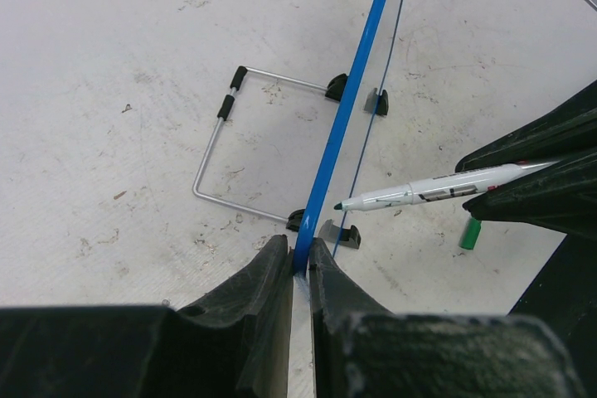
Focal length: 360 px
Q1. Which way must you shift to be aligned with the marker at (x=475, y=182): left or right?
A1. Confirmed: right.

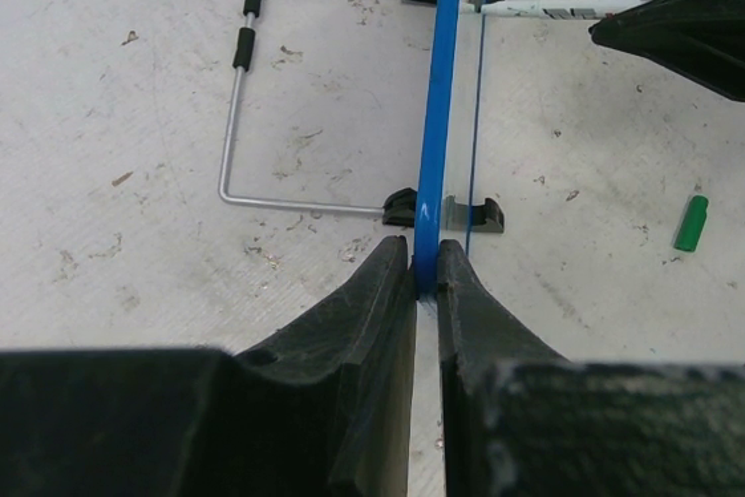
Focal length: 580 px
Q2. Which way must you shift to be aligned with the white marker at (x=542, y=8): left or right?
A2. Confirmed: right.

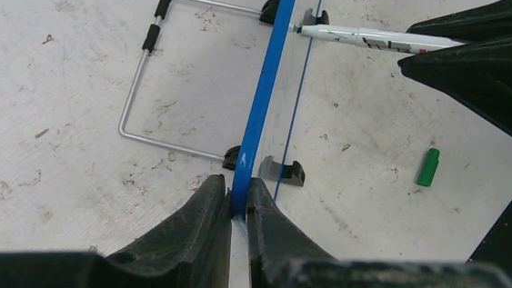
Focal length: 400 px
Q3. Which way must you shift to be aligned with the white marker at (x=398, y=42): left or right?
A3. Confirmed: right.

